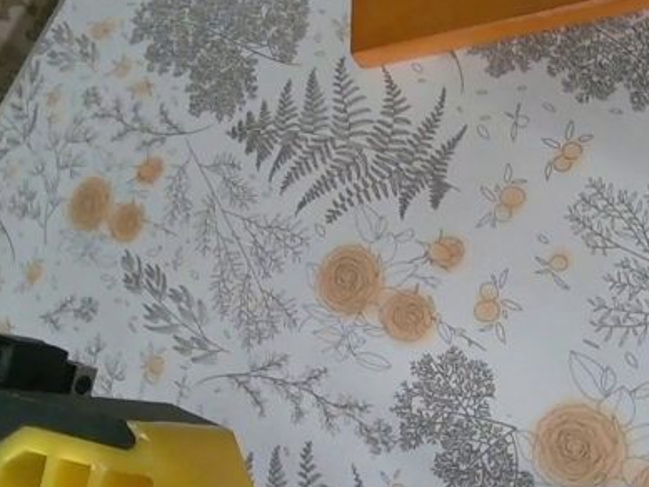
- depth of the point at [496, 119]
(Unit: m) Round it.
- about 0.35 meters
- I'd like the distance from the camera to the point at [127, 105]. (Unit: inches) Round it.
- about 19 inches
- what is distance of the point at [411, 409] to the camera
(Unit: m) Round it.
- about 0.33 meters
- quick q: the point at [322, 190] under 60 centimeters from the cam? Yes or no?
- yes
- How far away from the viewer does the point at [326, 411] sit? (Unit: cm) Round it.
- about 35 centimeters
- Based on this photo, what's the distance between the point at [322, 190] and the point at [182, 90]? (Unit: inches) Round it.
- about 6 inches
